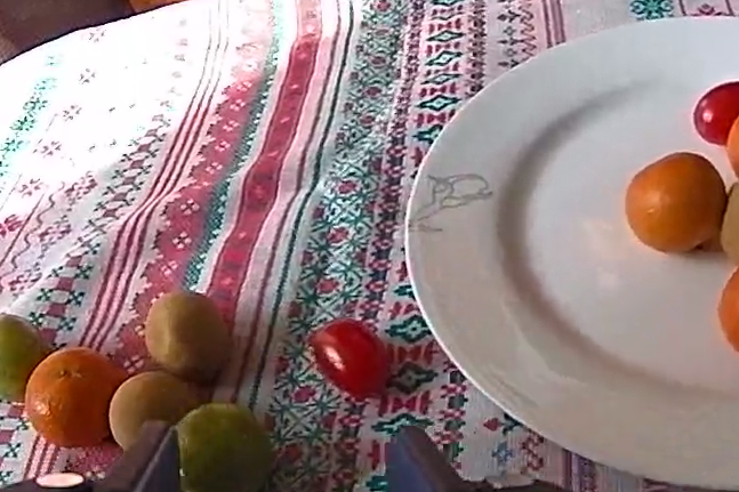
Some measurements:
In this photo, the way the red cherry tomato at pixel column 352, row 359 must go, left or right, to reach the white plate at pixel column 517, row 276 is right.
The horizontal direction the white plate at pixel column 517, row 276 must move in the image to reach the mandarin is left.
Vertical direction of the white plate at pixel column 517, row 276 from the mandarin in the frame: up
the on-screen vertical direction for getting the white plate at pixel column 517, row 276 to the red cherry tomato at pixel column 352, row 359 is down
